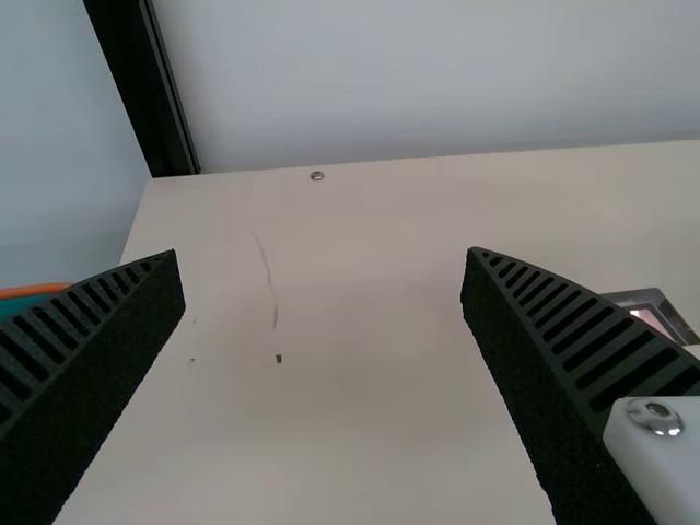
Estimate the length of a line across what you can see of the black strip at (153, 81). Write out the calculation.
Actual size ≈ 4.9 cm
Endpoints: (121, 94), (172, 74)
Size in pixels = sqrt((172 - 121)^2 + (94 - 74)^2) = 55 px
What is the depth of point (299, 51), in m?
0.412
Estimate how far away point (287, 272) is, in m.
0.347
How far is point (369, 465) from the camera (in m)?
0.243
